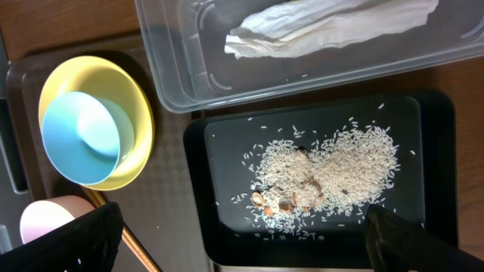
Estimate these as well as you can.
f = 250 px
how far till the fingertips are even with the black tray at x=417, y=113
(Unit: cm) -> approx. 18 centimetres
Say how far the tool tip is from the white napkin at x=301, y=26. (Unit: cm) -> approx. 22 centimetres
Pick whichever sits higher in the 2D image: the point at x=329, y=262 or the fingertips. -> the fingertips
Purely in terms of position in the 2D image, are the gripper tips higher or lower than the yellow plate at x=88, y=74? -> lower
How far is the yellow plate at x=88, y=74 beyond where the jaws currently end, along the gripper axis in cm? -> approx. 27 centimetres
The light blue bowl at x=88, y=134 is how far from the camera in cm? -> approx. 36 centimetres
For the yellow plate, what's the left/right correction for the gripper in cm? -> left 21 centimetres
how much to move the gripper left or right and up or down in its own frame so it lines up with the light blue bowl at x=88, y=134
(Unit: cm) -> left 23 centimetres, then down 8 centimetres
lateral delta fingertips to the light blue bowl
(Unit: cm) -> left 23 centimetres
